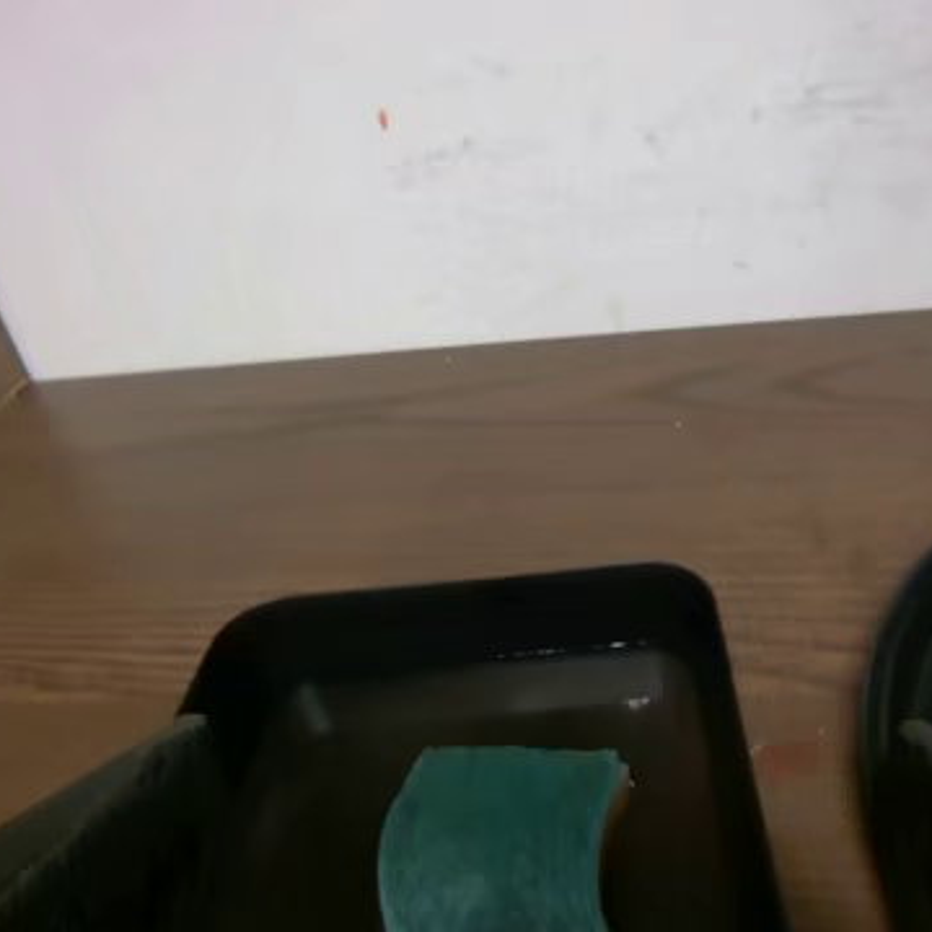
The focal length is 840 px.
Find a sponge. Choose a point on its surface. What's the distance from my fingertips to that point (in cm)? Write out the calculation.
Where the fingertips would meet: pixel (544, 765), depth ≈ 9.5 cm
Sponge: pixel (503, 811), depth ≈ 24.8 cm
Ahead = object depth - fingertip depth = 24.8 - 9.5 = 15.3 cm
Right of the fingertips ≈ -1.4 cm
Down from the fingertips ≈ 6.8 cm
Total distance = √(ahead² + right² + down²) = √(15.3² + (-1.4)² + 6.8²) = 16.8 cm
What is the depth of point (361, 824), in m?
0.286
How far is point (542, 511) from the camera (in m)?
0.435
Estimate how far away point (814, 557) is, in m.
0.376
